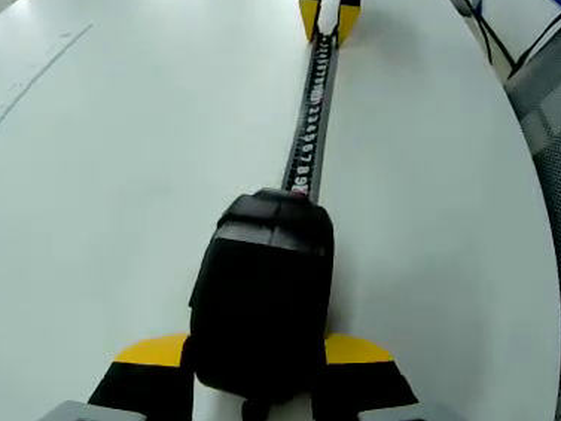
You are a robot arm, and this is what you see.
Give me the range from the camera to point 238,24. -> 0.336 metres.
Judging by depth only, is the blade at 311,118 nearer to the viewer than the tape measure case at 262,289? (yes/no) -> No.
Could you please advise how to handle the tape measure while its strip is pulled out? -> Hold the case firmly and retract slowly.
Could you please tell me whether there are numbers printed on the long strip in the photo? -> Yes, there are numbers printed along the strip.
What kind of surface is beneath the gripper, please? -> A smooth white tabletop.
